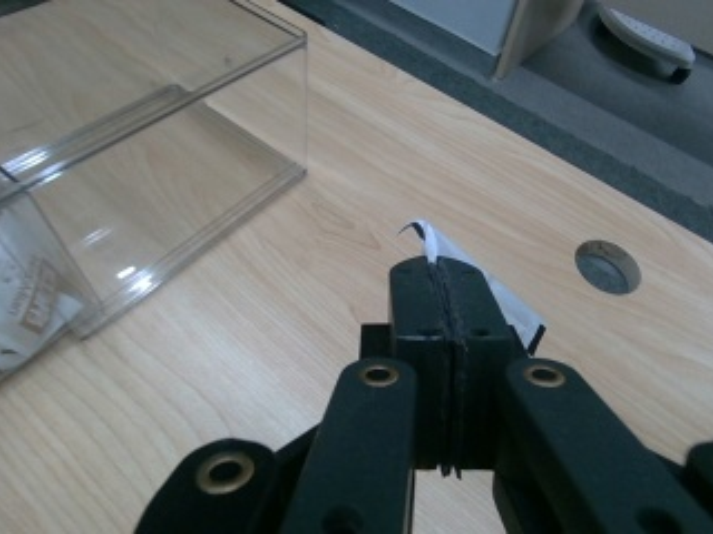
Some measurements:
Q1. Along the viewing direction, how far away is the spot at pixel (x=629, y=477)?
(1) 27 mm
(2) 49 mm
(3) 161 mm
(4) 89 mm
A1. (2) 49 mm

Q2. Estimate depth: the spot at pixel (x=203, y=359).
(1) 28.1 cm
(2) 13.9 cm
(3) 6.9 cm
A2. (1) 28.1 cm

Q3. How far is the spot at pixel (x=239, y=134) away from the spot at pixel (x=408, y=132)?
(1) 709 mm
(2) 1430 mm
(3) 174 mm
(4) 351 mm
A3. (3) 174 mm

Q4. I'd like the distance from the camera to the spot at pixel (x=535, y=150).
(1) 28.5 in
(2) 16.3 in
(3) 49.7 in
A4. (2) 16.3 in

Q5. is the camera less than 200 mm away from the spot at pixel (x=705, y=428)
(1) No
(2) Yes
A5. (1) No

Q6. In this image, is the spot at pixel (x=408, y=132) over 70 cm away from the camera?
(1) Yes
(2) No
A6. (2) No

